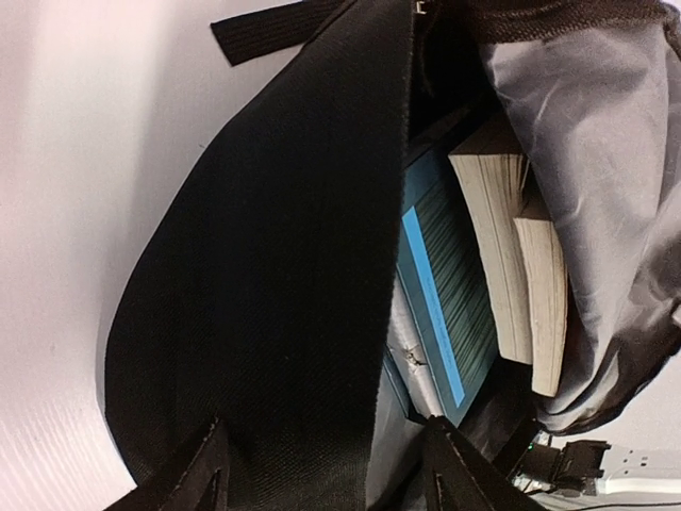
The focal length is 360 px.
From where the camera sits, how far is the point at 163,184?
14.0 centimetres

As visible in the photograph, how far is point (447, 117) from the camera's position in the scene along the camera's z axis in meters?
0.175

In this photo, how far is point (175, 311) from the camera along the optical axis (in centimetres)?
11.7

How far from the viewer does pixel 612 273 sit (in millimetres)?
131

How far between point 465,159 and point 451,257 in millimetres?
58

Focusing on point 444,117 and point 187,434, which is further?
point 444,117

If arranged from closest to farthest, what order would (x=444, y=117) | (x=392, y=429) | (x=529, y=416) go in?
(x=444, y=117) → (x=392, y=429) → (x=529, y=416)

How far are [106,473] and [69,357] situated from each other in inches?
2.23

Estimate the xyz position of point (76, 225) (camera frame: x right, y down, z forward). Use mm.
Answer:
(-98, -9, 116)

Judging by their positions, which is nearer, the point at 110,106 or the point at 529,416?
the point at 110,106

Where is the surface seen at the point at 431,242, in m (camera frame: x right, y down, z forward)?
(0.049, -0.003, 0.172)

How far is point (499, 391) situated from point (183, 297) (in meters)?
0.258

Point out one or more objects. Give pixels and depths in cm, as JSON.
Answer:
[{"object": "black webbing strap", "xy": [266, 26], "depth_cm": 17.0}, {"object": "blue-covered book", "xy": [447, 287], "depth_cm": 18.8}]

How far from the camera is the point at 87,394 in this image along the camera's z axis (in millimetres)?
116

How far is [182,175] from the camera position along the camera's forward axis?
0.479 feet

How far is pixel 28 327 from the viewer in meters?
0.102

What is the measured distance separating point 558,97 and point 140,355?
6.82 inches

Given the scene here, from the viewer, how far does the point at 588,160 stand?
0.107m
